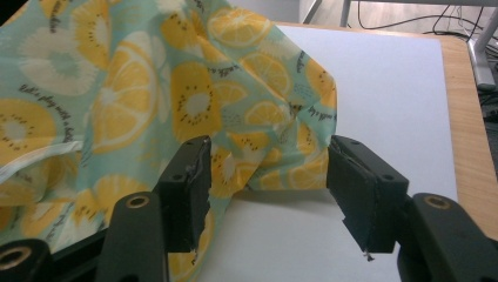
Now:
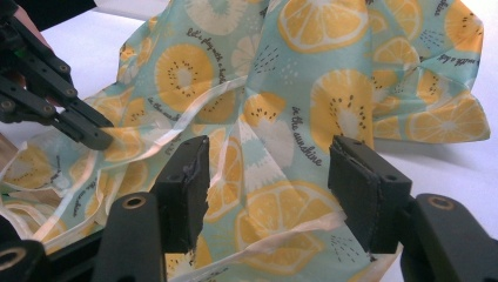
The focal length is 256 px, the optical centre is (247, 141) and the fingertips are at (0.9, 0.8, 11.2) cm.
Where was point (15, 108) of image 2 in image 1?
out of view
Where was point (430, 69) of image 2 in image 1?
[304, 121]
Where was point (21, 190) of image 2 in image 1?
out of view
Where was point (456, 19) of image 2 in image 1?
[314, 75]
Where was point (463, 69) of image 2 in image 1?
[324, 125]
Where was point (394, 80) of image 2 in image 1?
[267, 140]
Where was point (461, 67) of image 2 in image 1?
[322, 122]
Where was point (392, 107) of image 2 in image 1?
[276, 160]
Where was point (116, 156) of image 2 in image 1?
out of view
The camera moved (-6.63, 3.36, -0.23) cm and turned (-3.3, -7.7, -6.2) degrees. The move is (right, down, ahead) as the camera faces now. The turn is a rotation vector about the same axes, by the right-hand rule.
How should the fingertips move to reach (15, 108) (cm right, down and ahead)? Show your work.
Same point in image 1: out of view, so can't triangulate
Depth by eye ≈ 17.9 cm
Right of the camera ≈ -16.4 cm
Down from the camera ≈ -2.3 cm
Offset = (right, down, depth) − fingertips = (-16.4, -2.3, 17.9) − (0.9, 0.8, 11.2) = (-17.3, -3.1, 6.7) cm
Would closing now pinch that exact spot? no
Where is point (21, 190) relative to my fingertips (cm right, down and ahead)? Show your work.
Same point in image 1: out of view, so can't triangulate
Depth by eye ≈ 21.1 cm
Right of the camera ≈ -18.9 cm
Down from the camera ≈ 4.1 cm
Offset = (right, down, depth) − fingertips = (-18.9, 4.1, 21.1) − (0.9, 0.8, 11.2) = (-19.8, 3.3, 9.9) cm
Would closing now pinch that exact spot? no
